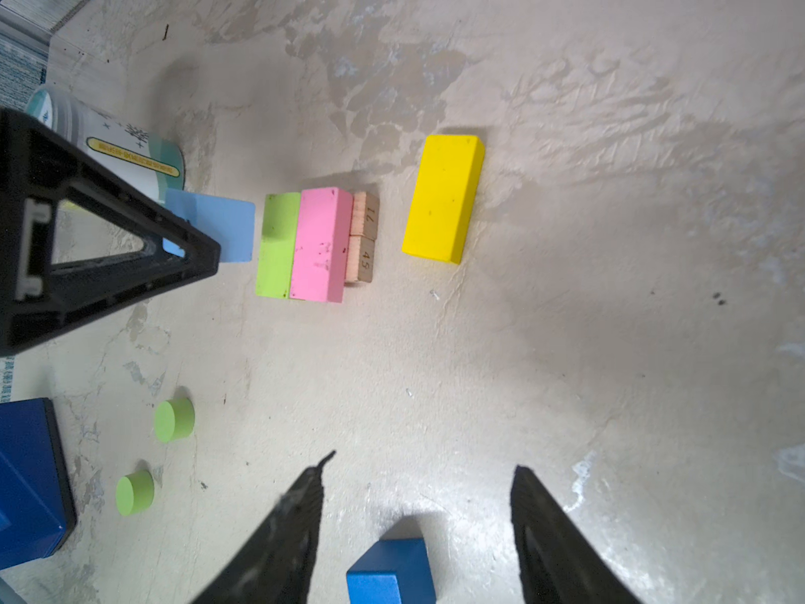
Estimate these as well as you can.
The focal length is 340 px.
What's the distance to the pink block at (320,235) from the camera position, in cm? 19.2 cm.
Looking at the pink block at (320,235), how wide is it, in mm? 31 mm.
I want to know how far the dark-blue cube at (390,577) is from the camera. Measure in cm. 15.5 cm.
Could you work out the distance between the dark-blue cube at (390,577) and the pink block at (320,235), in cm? 16.2 cm.
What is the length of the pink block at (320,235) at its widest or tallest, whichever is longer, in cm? 6.0 cm.
